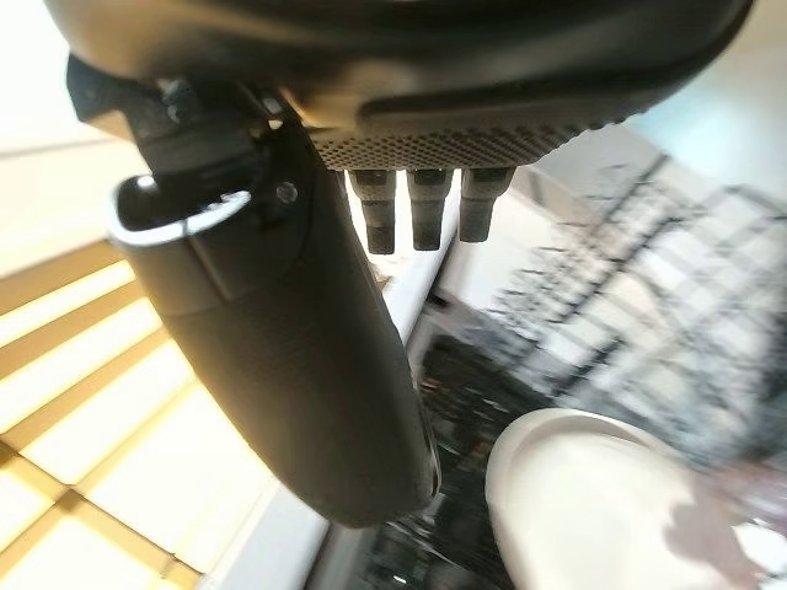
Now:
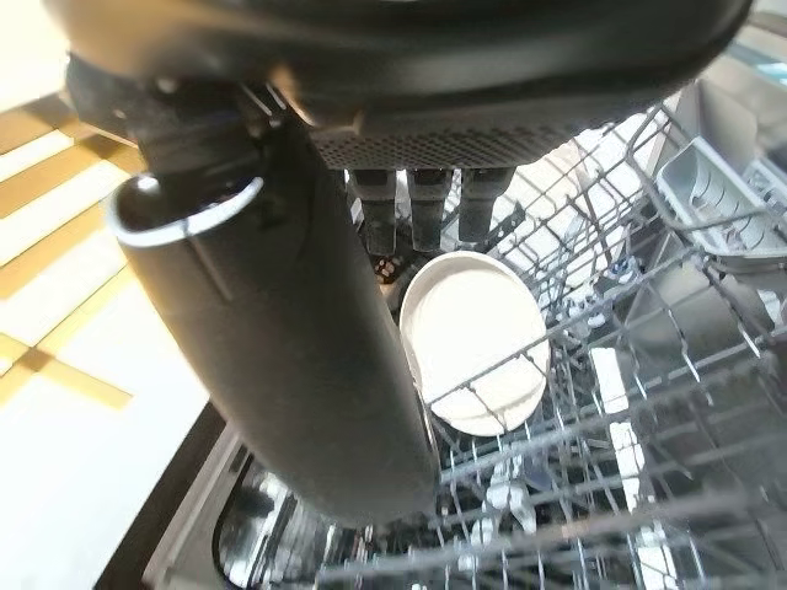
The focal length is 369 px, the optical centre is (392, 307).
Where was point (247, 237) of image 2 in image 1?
on the gripper
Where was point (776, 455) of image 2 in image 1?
out of view
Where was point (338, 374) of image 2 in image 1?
on the gripper
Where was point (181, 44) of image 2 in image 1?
on the gripper
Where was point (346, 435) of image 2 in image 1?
on the gripper
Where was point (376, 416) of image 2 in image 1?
on the gripper
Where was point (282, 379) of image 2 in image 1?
on the gripper
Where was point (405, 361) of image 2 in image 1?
moved
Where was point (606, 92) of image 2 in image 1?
on the gripper
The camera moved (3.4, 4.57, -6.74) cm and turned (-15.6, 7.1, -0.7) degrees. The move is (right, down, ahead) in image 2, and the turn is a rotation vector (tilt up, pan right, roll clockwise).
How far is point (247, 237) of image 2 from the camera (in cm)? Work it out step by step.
Same point in image 1: it moves with the camera, so can't triangulate
Estimated depth ≈ 4.8 cm
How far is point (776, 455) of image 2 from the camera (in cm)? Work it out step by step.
Same point in image 1: out of view, so can't triangulate
Estimated depth ≈ 22.0 cm
